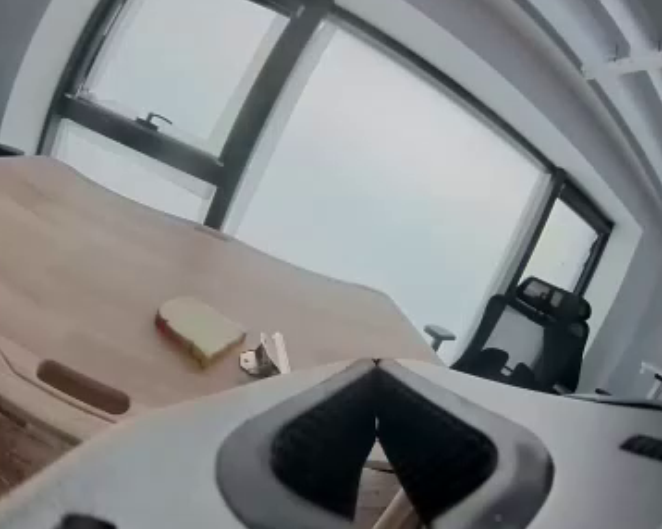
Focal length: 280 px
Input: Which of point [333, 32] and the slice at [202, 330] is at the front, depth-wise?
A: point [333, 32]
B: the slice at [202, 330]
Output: B
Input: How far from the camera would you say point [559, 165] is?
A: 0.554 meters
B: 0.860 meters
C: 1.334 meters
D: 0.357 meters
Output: C
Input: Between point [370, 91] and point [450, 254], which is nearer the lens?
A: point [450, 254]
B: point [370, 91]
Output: B
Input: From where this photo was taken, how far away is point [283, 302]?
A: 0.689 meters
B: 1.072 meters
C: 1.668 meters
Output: A
